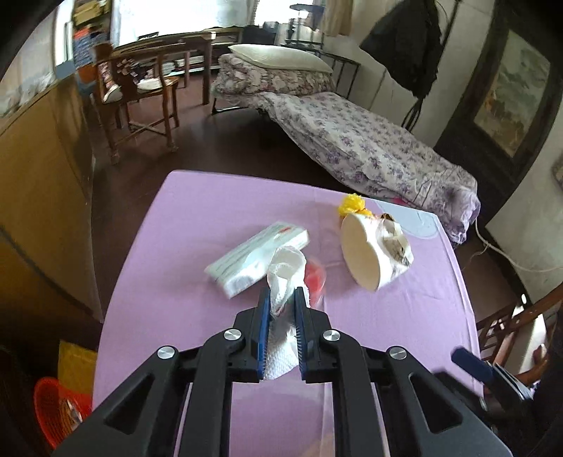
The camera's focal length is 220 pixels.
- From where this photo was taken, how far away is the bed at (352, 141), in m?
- It's roughly 0.780 m from the lens.
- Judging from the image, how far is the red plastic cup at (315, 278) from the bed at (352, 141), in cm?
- Somewhere around 77.1 cm.
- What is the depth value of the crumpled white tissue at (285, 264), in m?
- It's 0.133 m away.
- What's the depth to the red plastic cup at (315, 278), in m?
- That's 0.193 m.
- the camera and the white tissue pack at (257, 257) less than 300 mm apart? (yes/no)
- yes
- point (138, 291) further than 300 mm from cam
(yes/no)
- no
